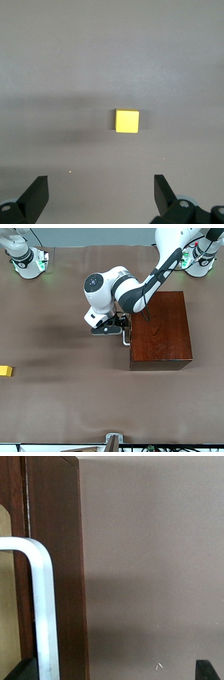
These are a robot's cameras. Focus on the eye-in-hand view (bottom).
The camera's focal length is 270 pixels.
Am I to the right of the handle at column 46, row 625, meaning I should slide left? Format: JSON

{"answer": true}

